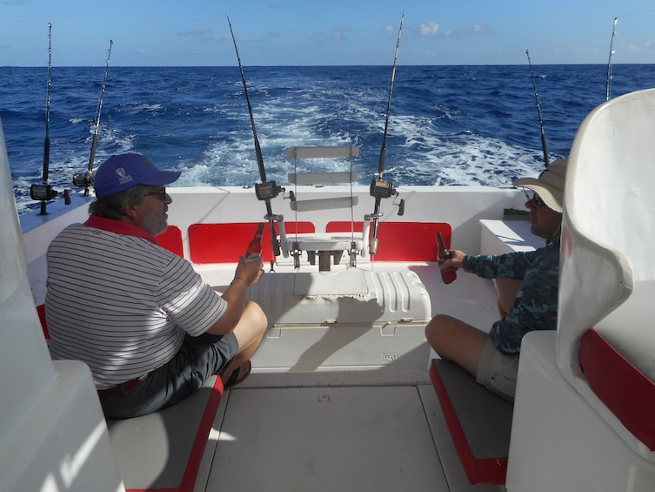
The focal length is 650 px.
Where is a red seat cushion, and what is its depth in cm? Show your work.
Location: (402, 239)
Endpoints: (325, 231), (450, 244)
Size in pixels = √((450 − 325)² + (244 − 231)²) = 126 px
True size ≈ 76.4 cm
Distance = focal length × true size / size in pixels = 650 × 76.4 / 126 = 394.1 cm
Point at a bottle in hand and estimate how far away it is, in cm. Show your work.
Location: (443, 258)
Endpoints: (437, 232), (450, 282)
Size in pixels = √((450 − 437)² + (282 − 232)²) = 52 px
True size ≈ 21.3 cm
Distance = focal length × true size / size in pixels = 650 × 21.3 / 52 = 266.2 cm
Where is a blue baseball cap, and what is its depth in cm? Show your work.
Location: (129, 174)
Endpoints: (93, 178), (181, 172)
Size in pixels = √((181 − 93)² + (178 − 172)²) = 88 px
True size ≈ 28.7 cm
Distance = focal length × true size / size in pixels = 650 × 28.7 / 88 = 212.0 cm
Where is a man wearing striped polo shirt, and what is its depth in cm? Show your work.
Location: (144, 299)
Endpoints: (95, 177), (189, 394)
Size in pixels = √((189 − 95)² + (394 − 177)²) = 236 px
True size ≈ 73.2 cm
Distance = focal length × true size / size in pixels = 650 × 73.2 / 236 = 201.6 cm
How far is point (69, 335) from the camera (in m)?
2.009
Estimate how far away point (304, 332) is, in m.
2.606
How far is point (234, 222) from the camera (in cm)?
397.3
